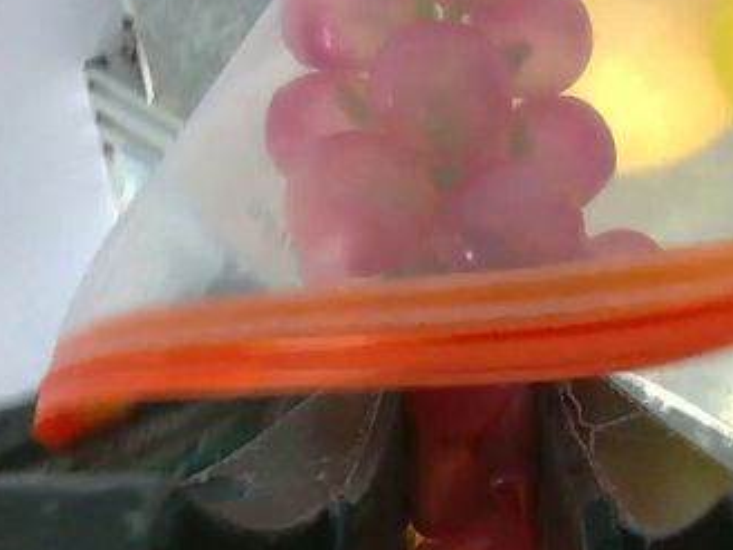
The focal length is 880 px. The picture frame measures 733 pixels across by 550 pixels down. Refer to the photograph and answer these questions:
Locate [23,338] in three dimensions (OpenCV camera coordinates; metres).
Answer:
(-0.288, 0.053, 0.790)

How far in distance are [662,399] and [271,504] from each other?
381mm

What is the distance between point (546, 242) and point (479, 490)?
0.04 metres

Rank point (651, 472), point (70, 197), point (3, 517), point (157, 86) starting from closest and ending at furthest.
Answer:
point (3, 517), point (651, 472), point (157, 86), point (70, 197)

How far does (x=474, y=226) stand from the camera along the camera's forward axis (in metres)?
0.12

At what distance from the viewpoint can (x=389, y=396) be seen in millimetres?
109

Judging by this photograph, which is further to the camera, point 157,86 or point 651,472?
point 157,86

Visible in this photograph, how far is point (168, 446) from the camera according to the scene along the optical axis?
0.14 m

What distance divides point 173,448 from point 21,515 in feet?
0.34

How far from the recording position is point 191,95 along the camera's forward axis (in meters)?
0.62

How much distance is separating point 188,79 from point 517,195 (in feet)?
1.73

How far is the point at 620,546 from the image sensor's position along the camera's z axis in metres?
0.06

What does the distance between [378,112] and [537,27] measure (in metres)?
0.03

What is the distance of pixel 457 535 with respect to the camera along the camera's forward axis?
0.12 metres

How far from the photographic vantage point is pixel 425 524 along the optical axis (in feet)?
0.40

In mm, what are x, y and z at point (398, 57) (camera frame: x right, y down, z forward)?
(5, -31, 121)

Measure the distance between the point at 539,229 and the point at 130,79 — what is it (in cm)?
62.8

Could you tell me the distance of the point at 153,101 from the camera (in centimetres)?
66.4

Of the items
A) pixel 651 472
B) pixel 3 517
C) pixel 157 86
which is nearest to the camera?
pixel 3 517

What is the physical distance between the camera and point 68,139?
0.73 m

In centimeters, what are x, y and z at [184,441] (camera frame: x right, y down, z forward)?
(-2.7, 2.5, 13.7)

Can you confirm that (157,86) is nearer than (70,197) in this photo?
Yes
